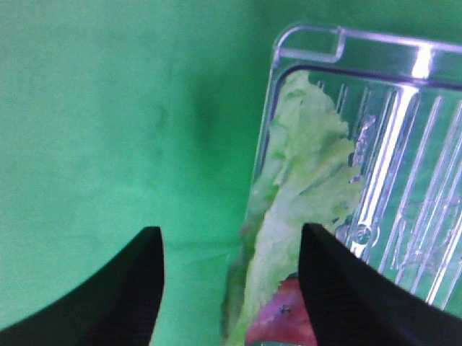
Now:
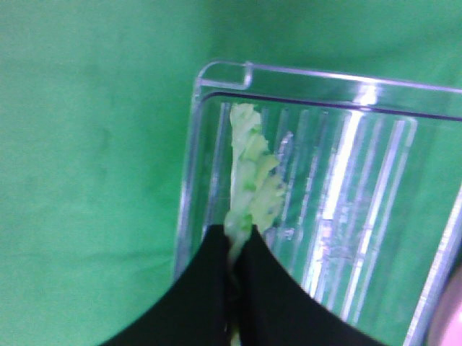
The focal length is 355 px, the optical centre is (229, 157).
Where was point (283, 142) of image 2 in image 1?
[363, 128]
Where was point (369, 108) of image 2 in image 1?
out of view
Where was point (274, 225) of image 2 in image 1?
[347, 223]
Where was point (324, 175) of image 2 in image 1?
[409, 169]
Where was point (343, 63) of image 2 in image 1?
[451, 32]
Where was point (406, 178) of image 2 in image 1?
out of view
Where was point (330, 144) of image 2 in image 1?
[420, 132]
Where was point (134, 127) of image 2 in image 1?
[193, 105]
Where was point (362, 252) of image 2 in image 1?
[448, 259]
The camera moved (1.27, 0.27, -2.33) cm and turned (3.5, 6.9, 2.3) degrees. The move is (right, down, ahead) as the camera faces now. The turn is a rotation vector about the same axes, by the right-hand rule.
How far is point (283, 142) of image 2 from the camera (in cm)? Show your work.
In image 1: (363, 128)
Lens distortion: small
Corrected for the turn = (363, 128) rotated by (-3.5, -6.9, -2.3) degrees = (315, 146)
Disparity in x = 315 - 283 = 32 px
Pixels from centre = 315 - 229 = 86 px
Depth = (focal length * move right - pixels from centre * move ahead) / disparity = (355 * 1.27 - 86 * (-2.33)) / 32 = (450.85 - (-200.38)) / 32 = 651.23 / 32 = 20.4 cm
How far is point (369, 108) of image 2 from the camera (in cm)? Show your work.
In image 1: out of view, so can't triangulate
Depth by eye: about 19.7 cm
